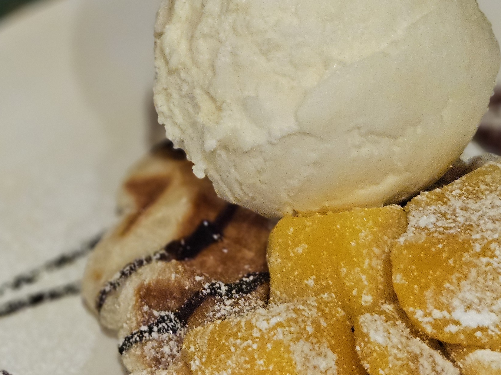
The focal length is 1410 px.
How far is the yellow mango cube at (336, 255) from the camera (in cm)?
22.4
